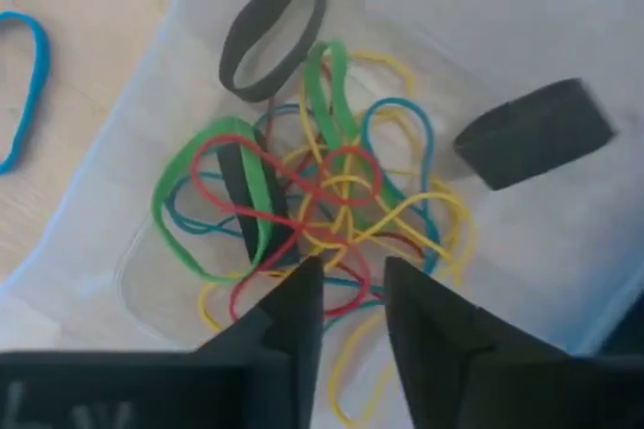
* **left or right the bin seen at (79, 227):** left
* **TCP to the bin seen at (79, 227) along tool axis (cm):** 6.3
